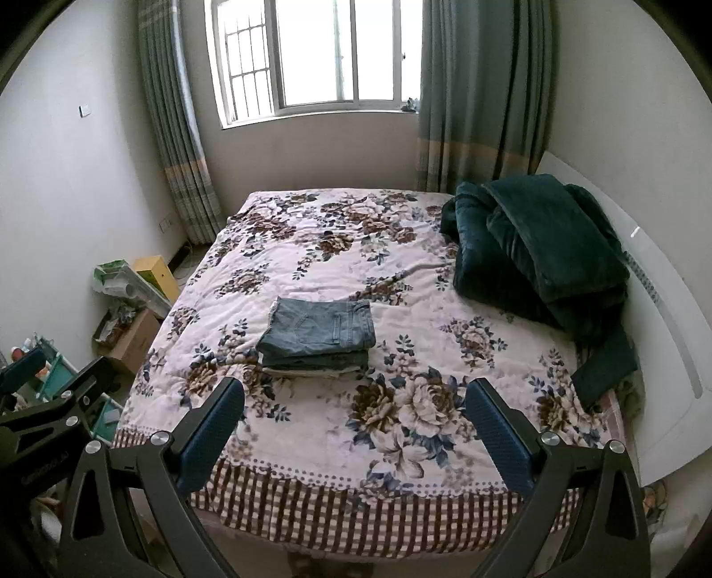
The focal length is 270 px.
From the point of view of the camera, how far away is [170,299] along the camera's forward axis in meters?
1.618

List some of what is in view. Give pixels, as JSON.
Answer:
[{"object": "white headboard", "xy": [658, 320]}]

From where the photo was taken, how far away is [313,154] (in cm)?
164.9

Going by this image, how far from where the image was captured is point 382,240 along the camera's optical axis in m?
1.243

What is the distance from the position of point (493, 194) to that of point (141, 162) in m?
2.287

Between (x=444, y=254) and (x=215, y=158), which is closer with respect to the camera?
(x=444, y=254)

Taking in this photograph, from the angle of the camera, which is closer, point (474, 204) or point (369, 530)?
point (369, 530)

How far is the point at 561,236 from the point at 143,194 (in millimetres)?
2504

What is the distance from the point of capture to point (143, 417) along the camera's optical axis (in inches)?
26.80

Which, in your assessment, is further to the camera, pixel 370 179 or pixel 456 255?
pixel 370 179

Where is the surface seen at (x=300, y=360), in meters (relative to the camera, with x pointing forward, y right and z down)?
(0.755, -0.154, 0.166)

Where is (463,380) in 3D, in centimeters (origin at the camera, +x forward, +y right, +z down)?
(77.2, 33.6, 24.0)

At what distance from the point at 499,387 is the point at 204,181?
86.89 inches

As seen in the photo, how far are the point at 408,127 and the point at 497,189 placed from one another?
779mm

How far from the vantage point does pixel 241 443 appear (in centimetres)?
63.8

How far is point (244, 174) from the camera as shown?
1785mm

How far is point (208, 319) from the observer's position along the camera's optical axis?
963 mm

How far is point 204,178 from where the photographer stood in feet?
5.569
